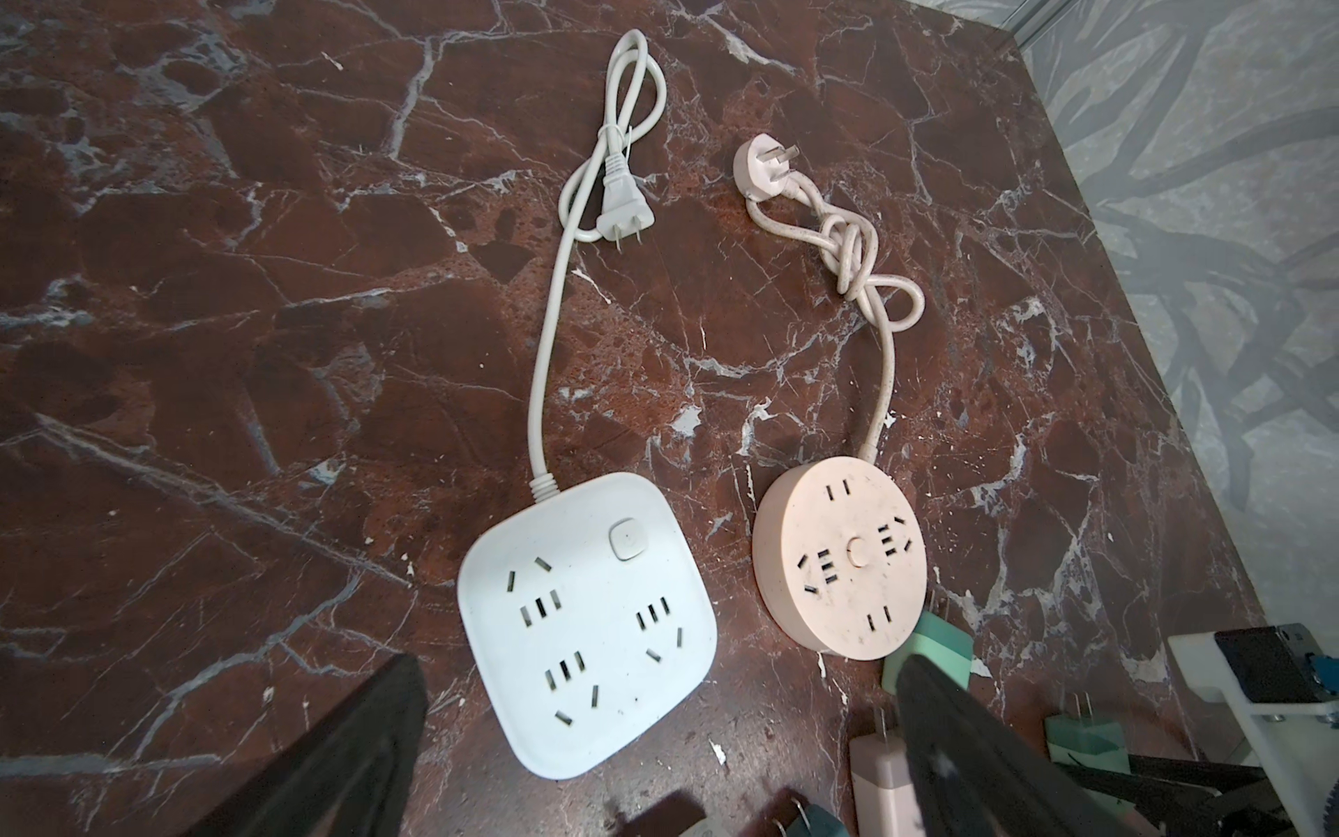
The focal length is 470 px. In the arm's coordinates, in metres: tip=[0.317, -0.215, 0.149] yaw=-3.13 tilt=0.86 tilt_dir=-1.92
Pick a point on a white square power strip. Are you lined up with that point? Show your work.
White square power strip: pixel (586, 623)
Where the gripper would land if lowered vertically: (558, 637)
Gap right in the picture ~ 0.012 m
Gap up in the picture ~ 0.004 m
Picture right, in the arm's axes = (cos(yaw), sin(yaw)) = (cos(-3.13), sin(-3.13)) = (-1.000, -0.012)
Picture up, in the arm's axes = (-sin(yaw), cos(yaw)) = (0.012, -1.000)
Move = gap right * picture right + gap up * picture up = 0.012 * (-1.000, -0.012) + 0.004 * (0.012, -1.000) = (-0.012, -0.004) m
New position = tip + move = (0.317, -0.215) + (-0.012, -0.004) = (0.305, -0.219) m
Distance to move = sqrt((-0.012)**2 + (-0.004)**2) = 0.013 m
Lined up (within 0.02 m)? 0.013 < 0.02, so yes
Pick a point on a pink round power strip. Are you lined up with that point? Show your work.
Pink round power strip: pixel (841, 559)
Where the gripper would land if lowered vertically: (558, 637)
Gap right in the picture ~ 0.150 m
Gap up in the picture ~ 0.030 m
Picture right, in the arm's axes = (cos(yaw), sin(yaw)) = (cos(-3.13), sin(-3.13)) = (-1.000, -0.012)
Picture up, in the arm's axes = (-sin(yaw), cos(yaw)) = (0.012, -1.000)
Move = gap right * picture right + gap up * picture up = 0.150 * (-1.000, -0.012) + 0.030 * (0.012, -1.000) = (-0.150, -0.032) m
New position = tip + move = (0.317, -0.215) + (-0.150, -0.032) = (0.167, -0.247) m
Distance to move = sqrt((-0.150)**2 + (-0.032)**2) = 0.153 m
Lined up (within 0.02 m)? 0.153 >= 0.02, so no
